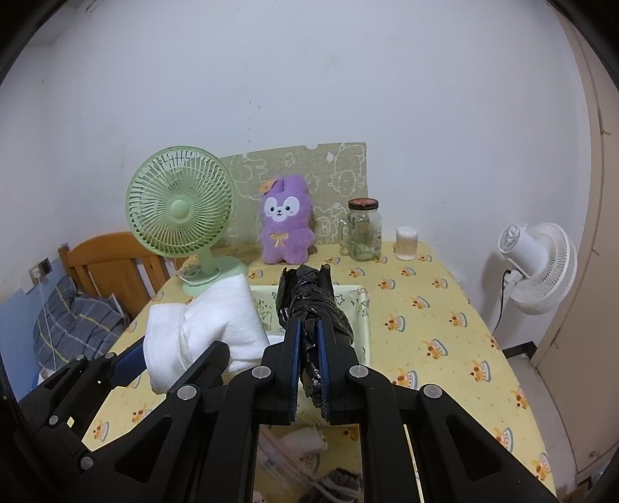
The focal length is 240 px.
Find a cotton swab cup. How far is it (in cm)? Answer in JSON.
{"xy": [406, 243], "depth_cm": 53.5}
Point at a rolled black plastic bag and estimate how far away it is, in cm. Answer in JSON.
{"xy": [309, 305], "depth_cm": 13.2}
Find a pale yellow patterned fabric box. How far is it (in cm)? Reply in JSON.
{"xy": [361, 313], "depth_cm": 25.8}
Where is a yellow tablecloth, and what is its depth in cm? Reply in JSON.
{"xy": [421, 310], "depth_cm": 38.5}
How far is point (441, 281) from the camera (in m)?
0.454
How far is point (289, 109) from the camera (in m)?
0.517
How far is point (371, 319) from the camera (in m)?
0.385
